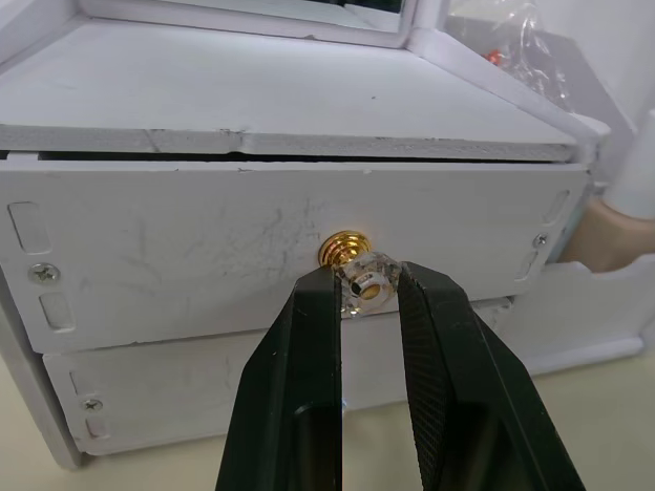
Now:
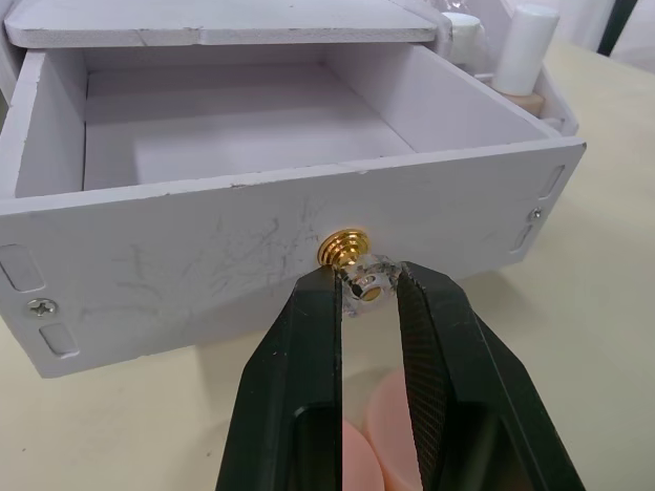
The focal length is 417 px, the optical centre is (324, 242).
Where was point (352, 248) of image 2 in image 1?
moved
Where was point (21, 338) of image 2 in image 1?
moved
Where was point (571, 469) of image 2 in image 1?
on the gripper
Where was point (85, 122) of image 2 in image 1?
hidden
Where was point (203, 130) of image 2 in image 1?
hidden
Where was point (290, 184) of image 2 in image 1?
moved
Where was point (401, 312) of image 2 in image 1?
on the gripper
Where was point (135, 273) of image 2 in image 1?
moved
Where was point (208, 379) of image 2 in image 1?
out of view
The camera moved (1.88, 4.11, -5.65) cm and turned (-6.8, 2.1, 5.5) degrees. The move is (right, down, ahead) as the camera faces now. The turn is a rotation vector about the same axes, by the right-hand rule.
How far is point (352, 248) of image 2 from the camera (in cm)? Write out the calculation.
In image 1: it moved, so can't triangulate
Depth by eye ≈ 10.0 cm
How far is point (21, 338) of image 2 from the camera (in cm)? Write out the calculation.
In image 1: it moved, so can't triangulate
Depth by eye ≈ 8.8 cm
